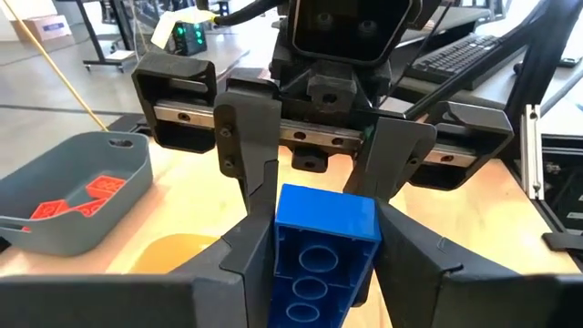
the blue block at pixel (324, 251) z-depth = 0.098 metres
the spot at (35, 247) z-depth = 0.366 metres
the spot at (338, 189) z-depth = 0.481 metres
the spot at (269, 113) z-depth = 0.134 metres
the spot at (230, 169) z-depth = 0.153 metres
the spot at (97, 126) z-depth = 2.528 metres
